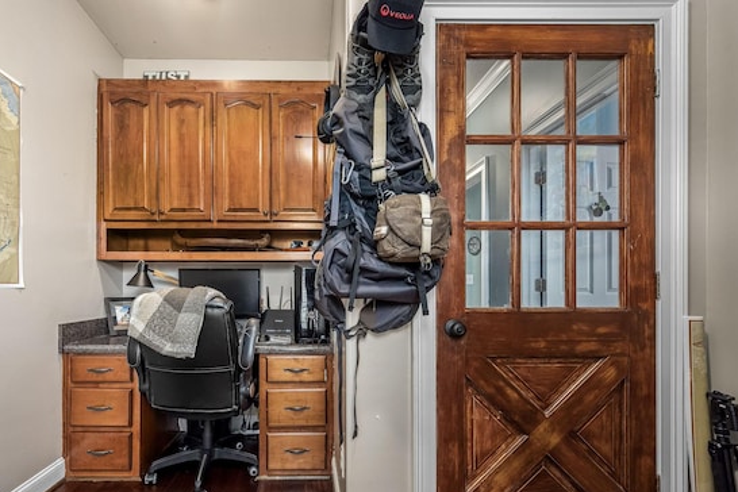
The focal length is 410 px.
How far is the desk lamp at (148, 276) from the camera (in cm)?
279.5
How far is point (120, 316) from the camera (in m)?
2.875
